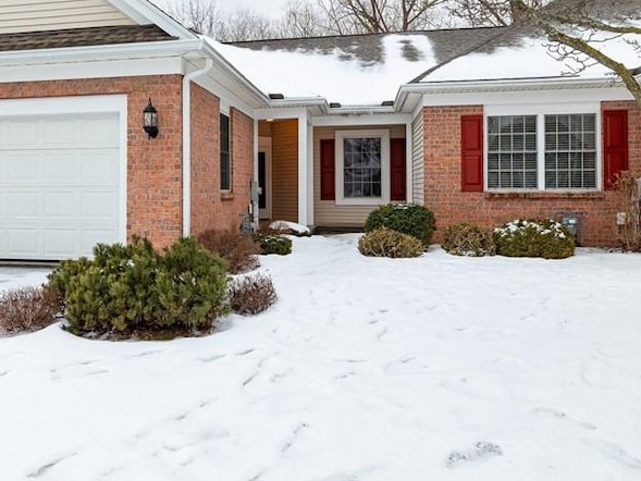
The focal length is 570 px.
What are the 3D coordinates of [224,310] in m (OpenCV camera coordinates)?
(-0.90, 0.65, 5.31)

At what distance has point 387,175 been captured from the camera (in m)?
15.5

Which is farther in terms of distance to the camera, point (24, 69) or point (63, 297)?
point (24, 69)

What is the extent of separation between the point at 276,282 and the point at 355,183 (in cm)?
861

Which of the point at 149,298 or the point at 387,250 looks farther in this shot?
the point at 387,250

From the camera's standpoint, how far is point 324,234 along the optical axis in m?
14.2

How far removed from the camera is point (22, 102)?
8.10m

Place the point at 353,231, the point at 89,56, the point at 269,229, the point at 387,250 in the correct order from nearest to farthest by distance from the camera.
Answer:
the point at 89,56 < the point at 387,250 < the point at 269,229 < the point at 353,231

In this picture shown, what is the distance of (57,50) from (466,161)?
25.9 feet

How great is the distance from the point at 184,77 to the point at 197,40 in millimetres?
662

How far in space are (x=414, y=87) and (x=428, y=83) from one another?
0.28 metres

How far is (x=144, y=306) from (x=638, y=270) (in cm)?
720

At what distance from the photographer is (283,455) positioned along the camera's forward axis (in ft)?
9.83

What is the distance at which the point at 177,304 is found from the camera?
4.92 m

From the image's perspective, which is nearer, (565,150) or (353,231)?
(565,150)

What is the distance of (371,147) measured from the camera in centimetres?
1559

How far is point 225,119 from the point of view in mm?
10462

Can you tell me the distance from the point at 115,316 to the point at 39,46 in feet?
16.5

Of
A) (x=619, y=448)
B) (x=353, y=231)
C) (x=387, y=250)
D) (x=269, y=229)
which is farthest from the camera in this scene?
(x=353, y=231)

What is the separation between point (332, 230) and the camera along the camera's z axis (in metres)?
15.1

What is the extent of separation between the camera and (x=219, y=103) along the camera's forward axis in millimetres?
9860

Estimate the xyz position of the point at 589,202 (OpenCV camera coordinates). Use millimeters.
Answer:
(4987, -747, 11592)

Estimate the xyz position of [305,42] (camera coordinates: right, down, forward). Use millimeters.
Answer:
(-461, -5932, 16841)
